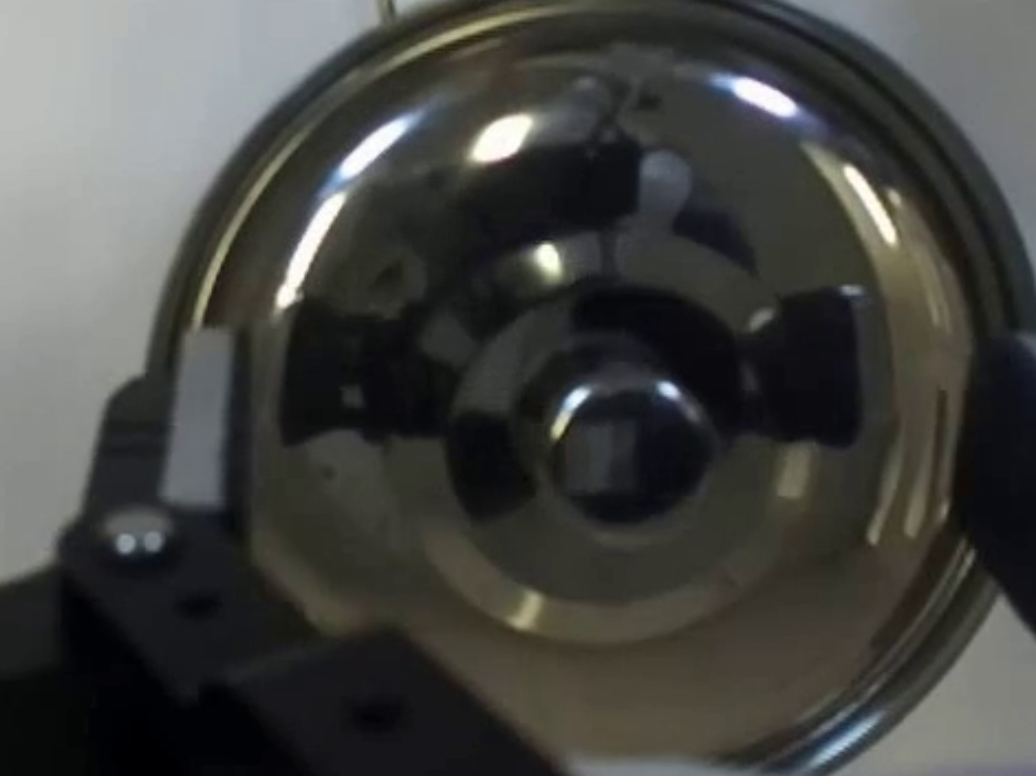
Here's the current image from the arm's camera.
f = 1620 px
need width of the round knob
I need it in meters.

approximately 0.02m

